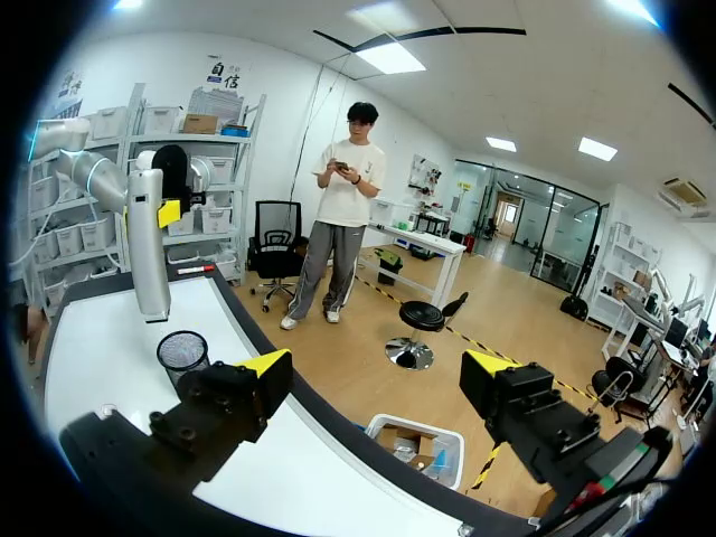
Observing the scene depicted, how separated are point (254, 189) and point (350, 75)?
1.956 meters

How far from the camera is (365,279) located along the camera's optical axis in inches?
113.22

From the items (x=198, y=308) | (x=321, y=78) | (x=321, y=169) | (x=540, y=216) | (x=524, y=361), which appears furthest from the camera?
(x=540, y=216)

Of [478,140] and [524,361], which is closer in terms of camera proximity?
[524,361]

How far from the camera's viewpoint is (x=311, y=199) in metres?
2.737

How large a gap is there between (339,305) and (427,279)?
68.74 inches

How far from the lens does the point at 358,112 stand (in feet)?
4.051

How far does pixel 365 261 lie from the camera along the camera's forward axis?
316.7 cm

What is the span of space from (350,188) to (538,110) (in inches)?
113.22

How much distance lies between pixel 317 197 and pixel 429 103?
238.3 centimetres

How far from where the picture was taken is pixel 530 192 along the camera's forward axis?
4.790 meters

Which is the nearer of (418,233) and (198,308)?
(198,308)

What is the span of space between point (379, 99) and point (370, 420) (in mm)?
3877

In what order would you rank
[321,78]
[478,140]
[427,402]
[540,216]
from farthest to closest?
[540,216]
[478,140]
[321,78]
[427,402]

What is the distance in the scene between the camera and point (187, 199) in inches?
10.17

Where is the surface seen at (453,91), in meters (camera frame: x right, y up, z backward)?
(1.109, 2.416, -2.391)

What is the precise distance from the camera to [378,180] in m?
1.506

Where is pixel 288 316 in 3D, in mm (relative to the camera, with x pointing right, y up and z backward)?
(-639, -359, -1692)

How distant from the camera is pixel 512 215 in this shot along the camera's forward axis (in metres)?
5.196

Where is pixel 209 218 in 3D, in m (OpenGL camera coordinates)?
(-1.353, 0.419, -1.597)

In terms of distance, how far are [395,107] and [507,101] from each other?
184.0 centimetres

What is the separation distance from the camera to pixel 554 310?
3.052 metres

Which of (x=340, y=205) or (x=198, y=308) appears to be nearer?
(x=198, y=308)
